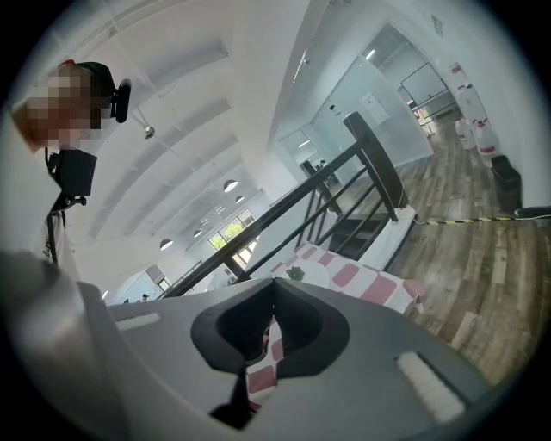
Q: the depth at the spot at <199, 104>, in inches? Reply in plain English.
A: In camera coordinates, the spot at <199, 104> has a depth of 87.4 in.
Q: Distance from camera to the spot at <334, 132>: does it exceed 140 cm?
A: Yes
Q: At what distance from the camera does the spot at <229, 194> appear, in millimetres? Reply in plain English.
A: In camera coordinates, the spot at <229, 194> has a depth of 5177 mm.
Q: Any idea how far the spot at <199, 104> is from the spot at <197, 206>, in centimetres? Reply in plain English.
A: In the real scene, the spot at <199, 104> and the spot at <197, 206> are separated by 371.1 cm, point to point.
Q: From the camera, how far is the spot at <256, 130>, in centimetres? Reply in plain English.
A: Relative to the camera, the spot at <256, 130> sits at a depth of 297.4 cm.
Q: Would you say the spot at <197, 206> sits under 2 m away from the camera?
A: No
